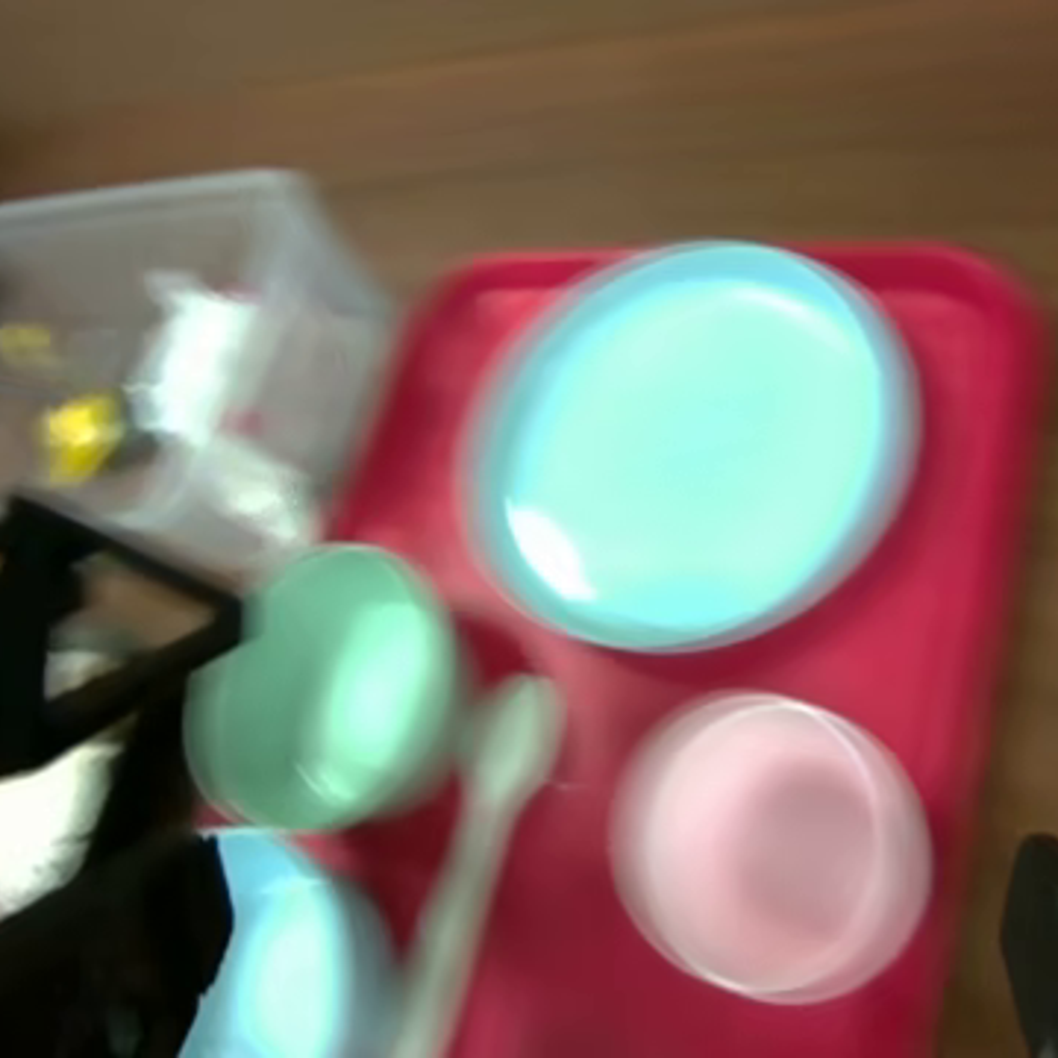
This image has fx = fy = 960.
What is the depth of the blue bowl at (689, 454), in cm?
39.3
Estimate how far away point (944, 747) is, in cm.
31.8
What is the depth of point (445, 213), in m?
0.537
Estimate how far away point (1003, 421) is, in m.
0.350
